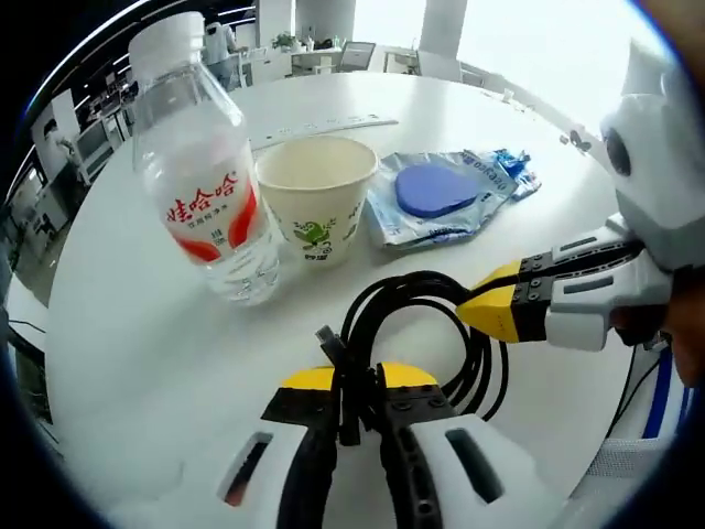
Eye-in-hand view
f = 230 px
### How far back from the lens is the spot at x=405, y=342 in inches? A rough figure will do. Just the number.
6

### Compute the depth of the spot at x=549, y=224 in camera coordinates. Measure in inches. A rough figure will do. Just the number.
10

### I want the one farther from the camera, the spot at x=357, y=112 or the spot at x=253, y=353.
spot at x=357, y=112

### Between the spot at x=217, y=365 and the spot at x=405, y=68, which is at greater depth?
spot at x=405, y=68

### How distant is the spot at x=480, y=217 from the spot at x=405, y=342 in inches? A rough figure will do. Just the number.
6

### Camera distance of the spot at x=480, y=217 in inches? A rough figure will do. Just the number.
9

